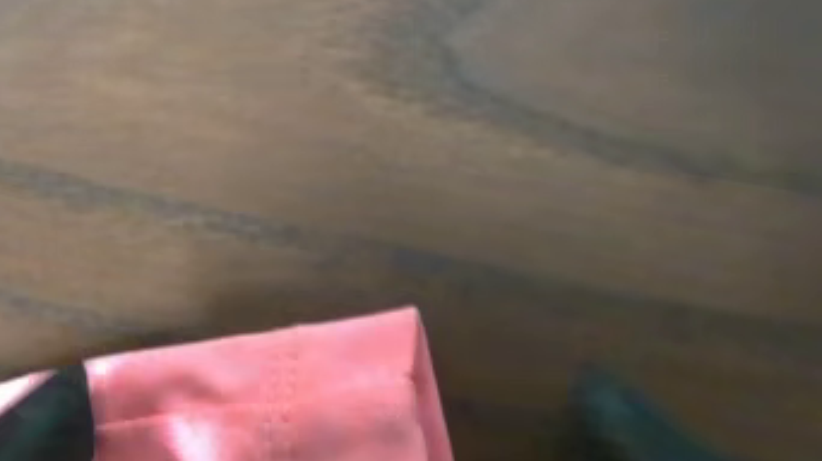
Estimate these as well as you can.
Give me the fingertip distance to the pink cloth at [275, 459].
About 0.8 centimetres.

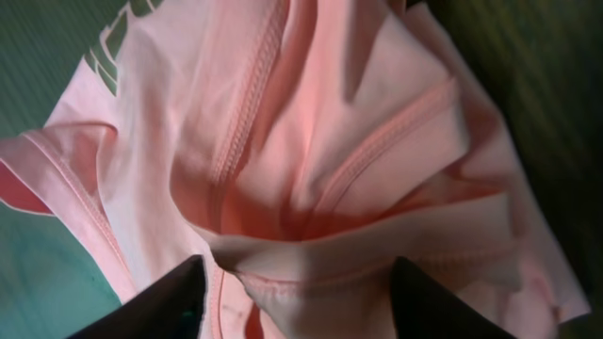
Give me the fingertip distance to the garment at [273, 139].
About 5.7 centimetres.

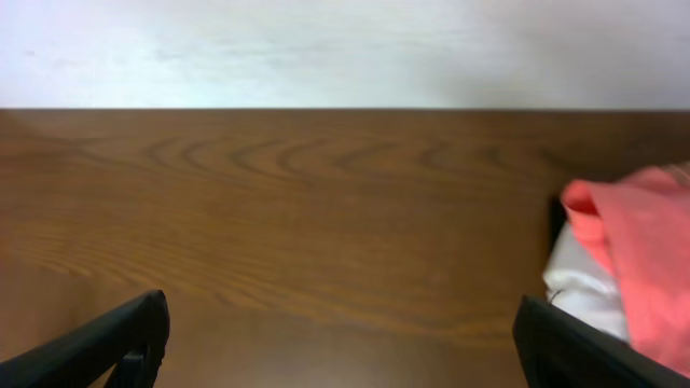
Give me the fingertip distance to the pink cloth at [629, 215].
About 33.5 centimetres.

